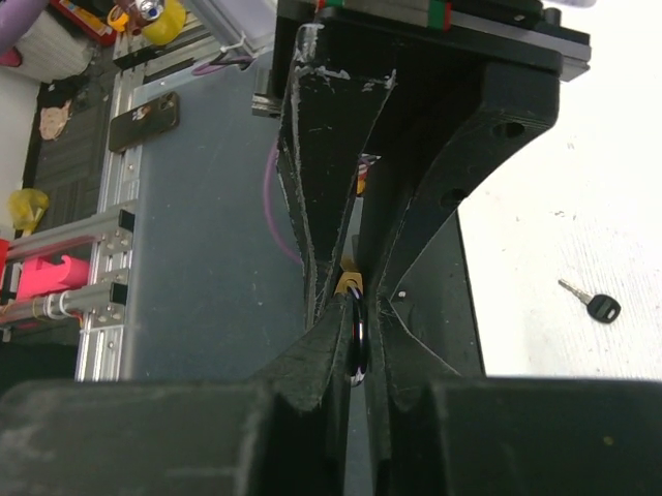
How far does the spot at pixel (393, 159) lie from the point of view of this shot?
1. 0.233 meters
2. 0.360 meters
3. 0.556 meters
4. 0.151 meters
4.
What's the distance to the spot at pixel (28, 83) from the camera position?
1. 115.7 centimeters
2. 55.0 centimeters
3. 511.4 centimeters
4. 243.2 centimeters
4.
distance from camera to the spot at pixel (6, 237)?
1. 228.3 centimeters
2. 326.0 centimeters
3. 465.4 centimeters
1.
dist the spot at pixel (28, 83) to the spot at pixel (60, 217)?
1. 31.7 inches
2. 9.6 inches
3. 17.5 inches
1.
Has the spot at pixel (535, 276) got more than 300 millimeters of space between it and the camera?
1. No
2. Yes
2.
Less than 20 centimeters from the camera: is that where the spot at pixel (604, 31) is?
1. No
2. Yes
1.
